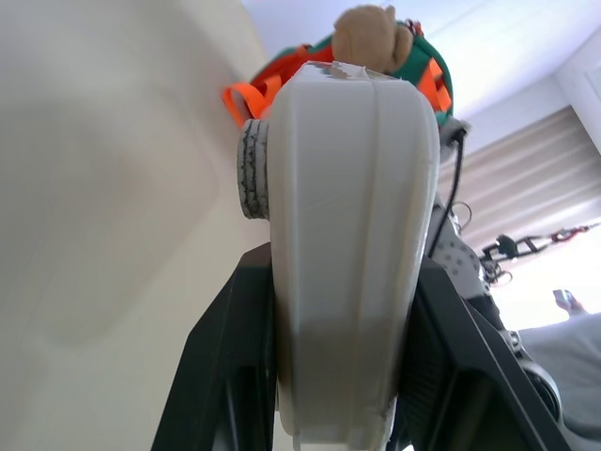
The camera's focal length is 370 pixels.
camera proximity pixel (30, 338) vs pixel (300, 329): pixel (300, 329)
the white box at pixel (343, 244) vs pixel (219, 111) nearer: white box at pixel (343, 244)
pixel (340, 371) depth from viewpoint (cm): 6.9
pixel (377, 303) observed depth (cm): 6.3
